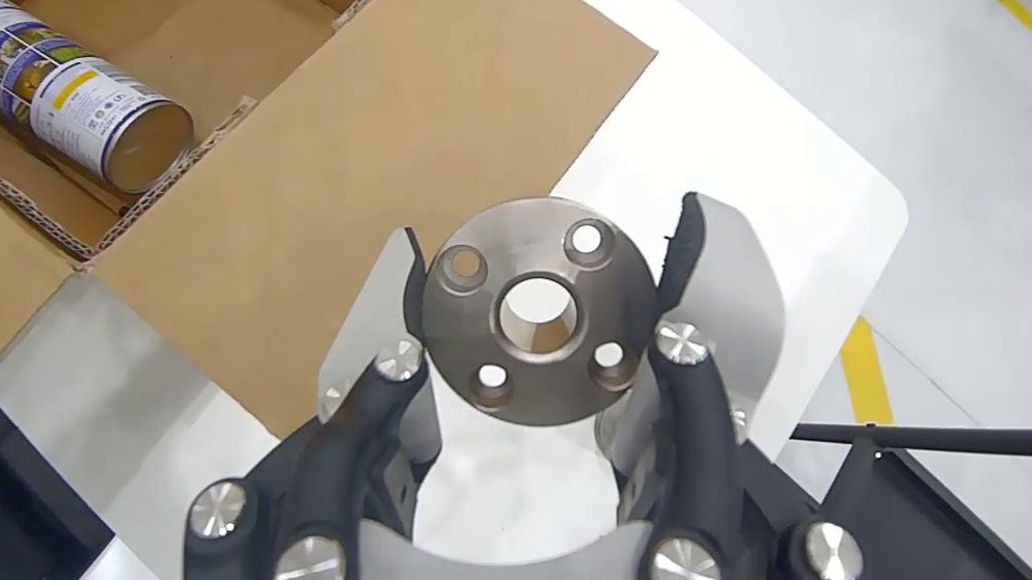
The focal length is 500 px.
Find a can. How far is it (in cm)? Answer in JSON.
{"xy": [50, 88], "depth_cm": 27.9}
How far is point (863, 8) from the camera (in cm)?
141.6
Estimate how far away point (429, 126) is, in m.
0.213
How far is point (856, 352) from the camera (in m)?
1.084
